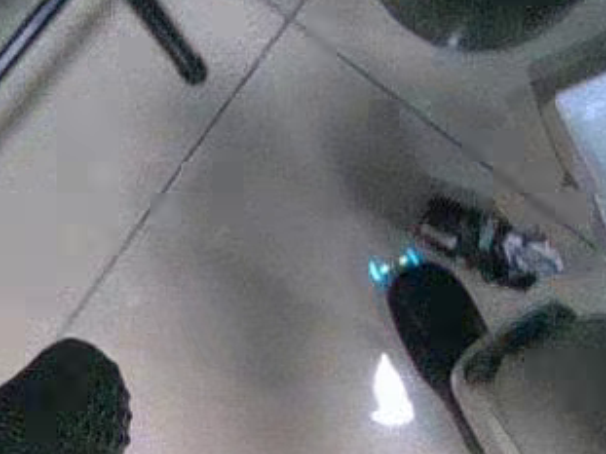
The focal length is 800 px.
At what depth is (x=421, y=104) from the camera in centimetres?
63.8

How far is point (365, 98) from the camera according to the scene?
639mm

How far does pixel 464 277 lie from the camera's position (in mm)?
639

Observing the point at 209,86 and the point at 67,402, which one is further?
the point at 209,86

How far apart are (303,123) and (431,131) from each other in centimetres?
10.2

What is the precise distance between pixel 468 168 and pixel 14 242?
0.368m

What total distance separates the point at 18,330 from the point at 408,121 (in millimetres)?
355

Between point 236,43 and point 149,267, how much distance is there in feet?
0.624

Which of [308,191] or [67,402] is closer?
[67,402]

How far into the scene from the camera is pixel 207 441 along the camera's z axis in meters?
0.630

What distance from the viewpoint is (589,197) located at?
2.035 feet

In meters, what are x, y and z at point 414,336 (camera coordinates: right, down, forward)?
(0.089, 0.087, 0.621)

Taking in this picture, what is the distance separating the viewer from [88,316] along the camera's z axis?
63.5cm

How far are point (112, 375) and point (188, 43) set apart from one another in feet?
1.867

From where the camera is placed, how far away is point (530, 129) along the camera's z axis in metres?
0.636

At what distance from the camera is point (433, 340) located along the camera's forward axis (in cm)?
61.3

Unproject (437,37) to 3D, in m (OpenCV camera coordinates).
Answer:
(0.104, -0.144, 0.625)

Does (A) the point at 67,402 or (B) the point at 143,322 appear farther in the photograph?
(B) the point at 143,322

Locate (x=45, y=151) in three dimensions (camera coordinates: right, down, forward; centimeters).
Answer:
(-20.4, -5.9, 63.9)

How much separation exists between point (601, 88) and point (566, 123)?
36 mm

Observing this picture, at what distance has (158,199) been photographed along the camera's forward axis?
0.637 meters
